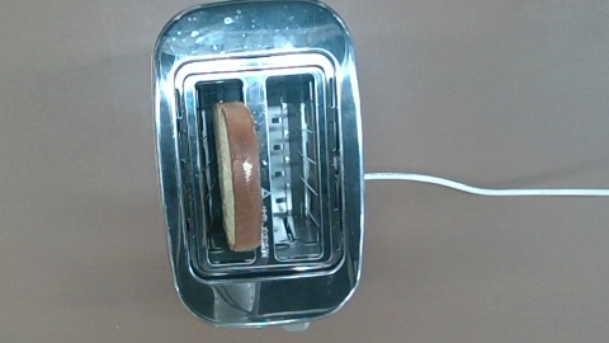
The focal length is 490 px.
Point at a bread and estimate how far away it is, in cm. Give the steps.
Location: (236, 144)
Edges: (233, 102), (245, 251)
Size in pixels = √((245 − 233)² + (251 − 102)²) = 149 px
Real size ≈ 10.2 cm
Distance from the camera = focal length × real size / size in pixels = 490 × 10.2 / 149 = 33.5 cm
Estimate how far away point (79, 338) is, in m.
0.580
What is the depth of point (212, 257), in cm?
38.4
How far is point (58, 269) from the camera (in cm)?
56.8
